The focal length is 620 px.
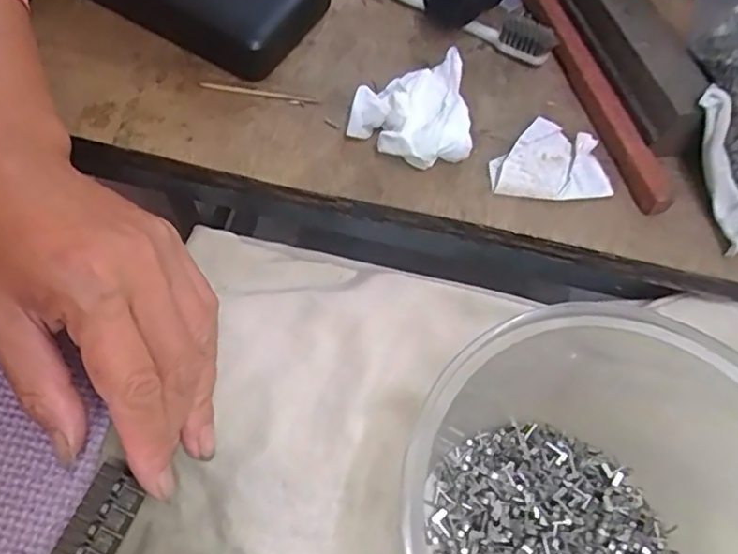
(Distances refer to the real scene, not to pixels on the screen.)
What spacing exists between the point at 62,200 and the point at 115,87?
10.3 centimetres

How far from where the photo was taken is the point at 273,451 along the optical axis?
241mm

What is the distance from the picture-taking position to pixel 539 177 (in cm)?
28.6

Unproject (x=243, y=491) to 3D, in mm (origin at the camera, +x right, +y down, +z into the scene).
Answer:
(-48, 81, 231)

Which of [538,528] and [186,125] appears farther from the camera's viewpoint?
[186,125]

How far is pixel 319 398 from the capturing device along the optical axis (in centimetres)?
25.4

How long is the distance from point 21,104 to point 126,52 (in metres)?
0.076

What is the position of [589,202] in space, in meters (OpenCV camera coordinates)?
(0.099, -0.034, 0.290)

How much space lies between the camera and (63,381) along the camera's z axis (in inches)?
8.29

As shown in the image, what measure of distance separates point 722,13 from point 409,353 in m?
0.207

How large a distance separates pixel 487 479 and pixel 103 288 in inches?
6.50

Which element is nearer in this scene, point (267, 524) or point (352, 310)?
point (267, 524)

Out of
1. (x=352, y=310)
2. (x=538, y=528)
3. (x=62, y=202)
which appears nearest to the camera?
(x=62, y=202)

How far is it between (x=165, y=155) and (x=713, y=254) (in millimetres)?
244

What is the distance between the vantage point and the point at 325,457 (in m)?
0.244

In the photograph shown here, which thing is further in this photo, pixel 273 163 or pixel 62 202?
pixel 273 163

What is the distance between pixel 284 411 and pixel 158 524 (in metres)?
0.063

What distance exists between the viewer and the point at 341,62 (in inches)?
12.52

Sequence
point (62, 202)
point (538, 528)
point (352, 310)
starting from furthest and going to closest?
point (352, 310) → point (538, 528) → point (62, 202)

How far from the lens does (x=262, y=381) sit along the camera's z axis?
10.12 inches

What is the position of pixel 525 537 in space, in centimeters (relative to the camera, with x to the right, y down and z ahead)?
(5.9, 9.9, 24.0)

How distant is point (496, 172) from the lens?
29.1 cm

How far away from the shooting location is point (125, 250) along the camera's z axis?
20.2 cm
